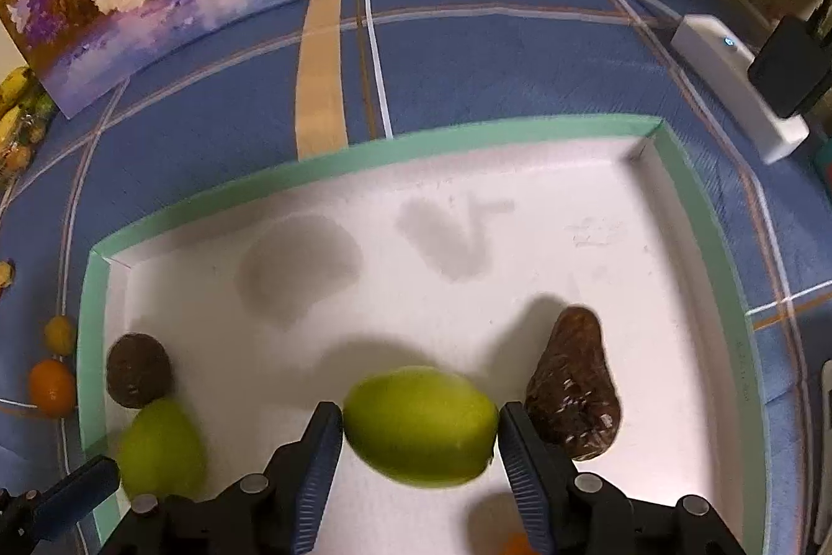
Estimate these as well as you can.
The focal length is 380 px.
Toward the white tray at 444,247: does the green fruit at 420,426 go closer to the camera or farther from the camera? Farther.
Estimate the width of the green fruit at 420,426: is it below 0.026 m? No.
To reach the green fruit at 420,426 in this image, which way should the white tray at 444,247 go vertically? Down.
